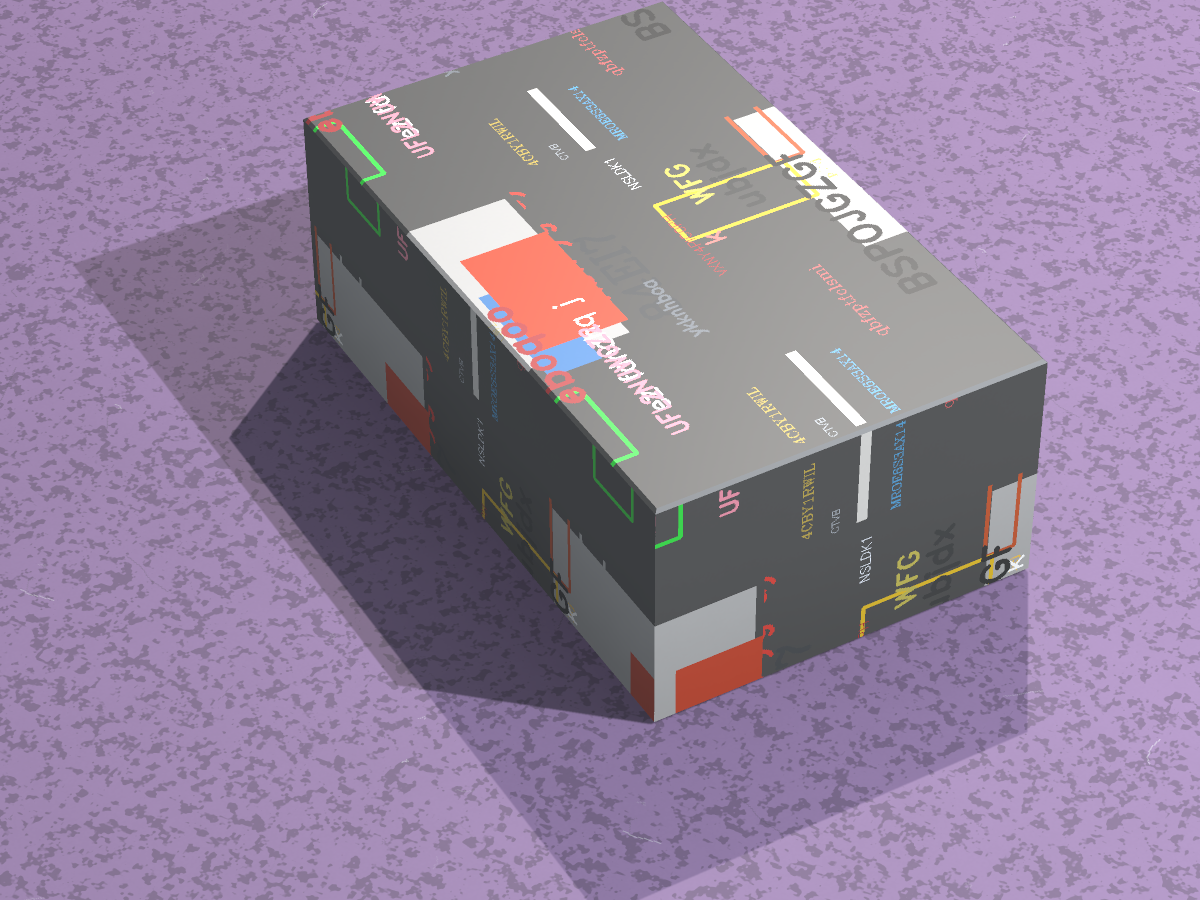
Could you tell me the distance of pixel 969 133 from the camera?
3.234ft

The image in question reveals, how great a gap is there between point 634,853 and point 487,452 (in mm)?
112

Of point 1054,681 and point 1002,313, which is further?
point 1002,313

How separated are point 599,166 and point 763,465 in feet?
0.375

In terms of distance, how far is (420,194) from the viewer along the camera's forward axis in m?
0.860

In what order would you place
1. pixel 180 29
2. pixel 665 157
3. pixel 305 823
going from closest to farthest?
pixel 305 823 < pixel 665 157 < pixel 180 29

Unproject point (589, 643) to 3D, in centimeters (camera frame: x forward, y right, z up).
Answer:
(83.3, -0.2, -4.4)

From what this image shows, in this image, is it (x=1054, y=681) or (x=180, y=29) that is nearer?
(x=1054, y=681)

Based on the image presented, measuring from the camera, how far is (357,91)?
1002mm

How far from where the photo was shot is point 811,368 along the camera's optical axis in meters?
0.810

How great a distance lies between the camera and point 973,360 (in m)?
0.812

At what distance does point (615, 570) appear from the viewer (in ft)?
2.641

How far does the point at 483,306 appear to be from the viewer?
2.716 feet

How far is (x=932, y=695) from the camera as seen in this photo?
2.695 feet

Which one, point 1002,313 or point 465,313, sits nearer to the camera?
point 465,313

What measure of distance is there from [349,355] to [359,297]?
25 millimetres

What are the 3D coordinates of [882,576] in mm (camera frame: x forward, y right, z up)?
(826, 64, -28)

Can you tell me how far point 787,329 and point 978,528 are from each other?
64mm

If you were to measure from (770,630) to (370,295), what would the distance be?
13.9 cm

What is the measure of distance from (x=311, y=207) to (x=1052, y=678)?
0.218m

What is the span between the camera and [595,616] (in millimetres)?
824

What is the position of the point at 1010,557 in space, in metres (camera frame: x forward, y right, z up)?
(0.847, 0.095, -0.025)

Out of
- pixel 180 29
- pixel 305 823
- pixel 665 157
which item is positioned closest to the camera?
pixel 305 823
